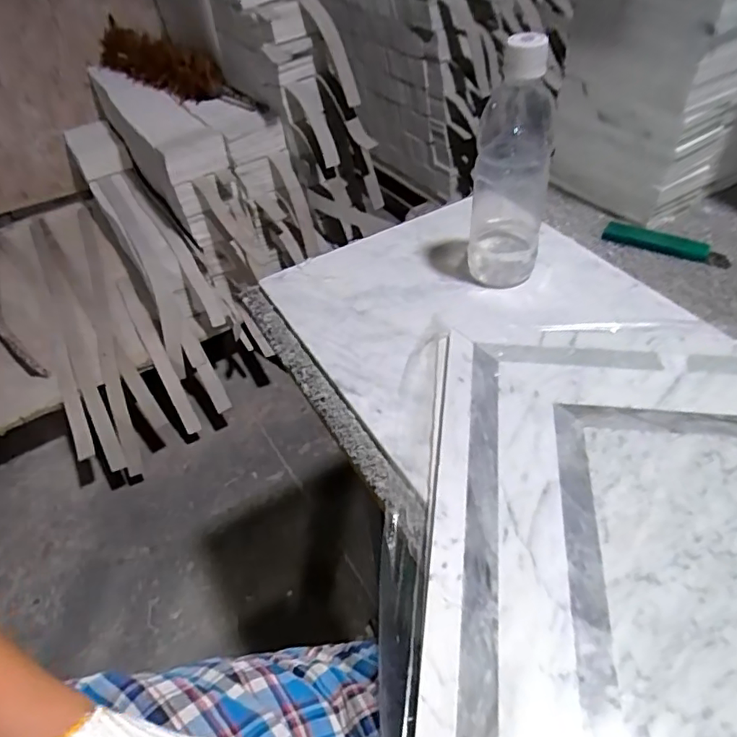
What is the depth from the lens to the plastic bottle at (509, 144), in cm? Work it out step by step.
Edge pixels: (528, 32), (496, 289)
Actual span across the view ~ 22.8 cm
Span in pixels = sqrt((528 - 496)**2 + (289 - 32)**2) = 259 px
Focal length ~ 550 px
Distance from the camera = focal length * actual span / span in pixels = 550 * 22.8 / 259 = 48.4 cm
